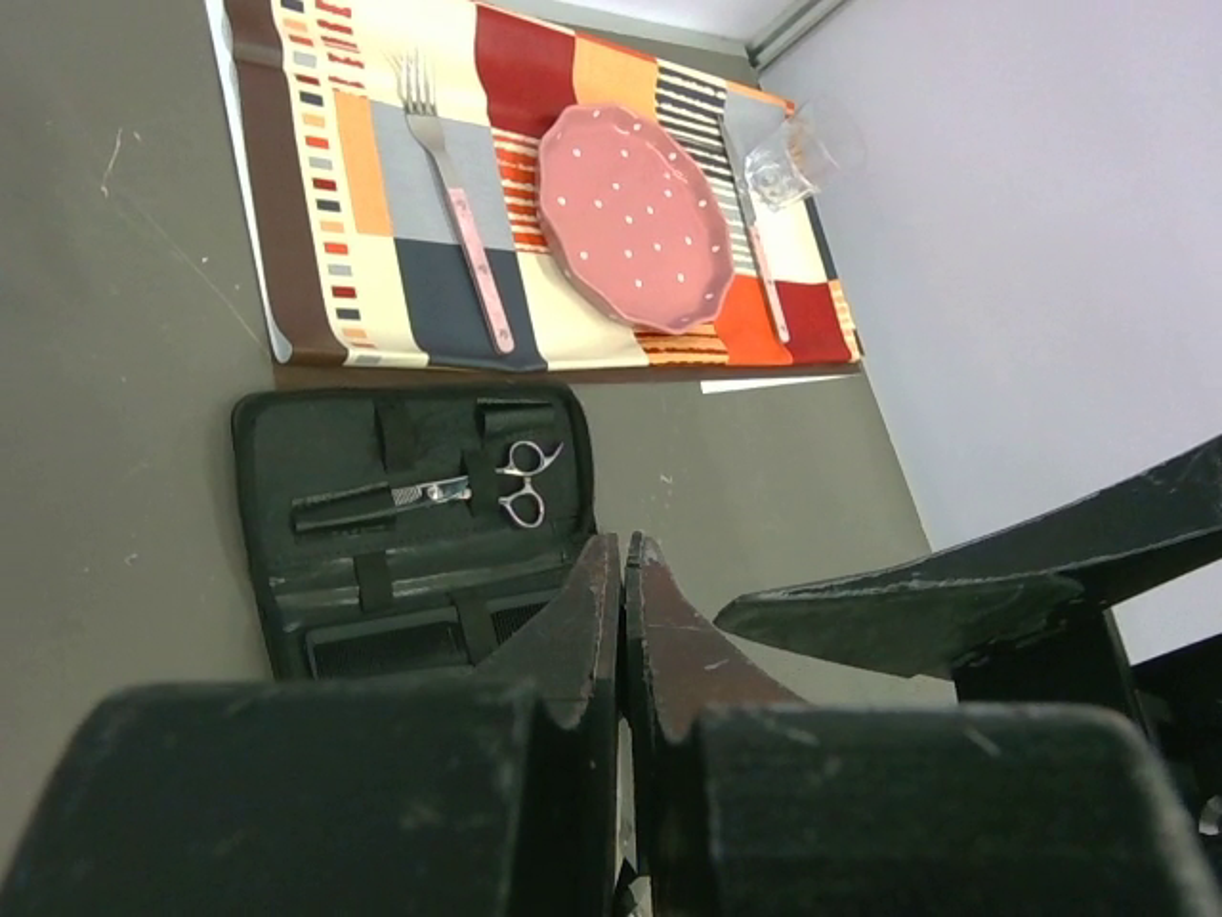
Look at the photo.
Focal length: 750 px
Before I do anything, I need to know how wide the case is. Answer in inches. 8.5 inches
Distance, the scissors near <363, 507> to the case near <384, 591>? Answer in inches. 1.9 inches
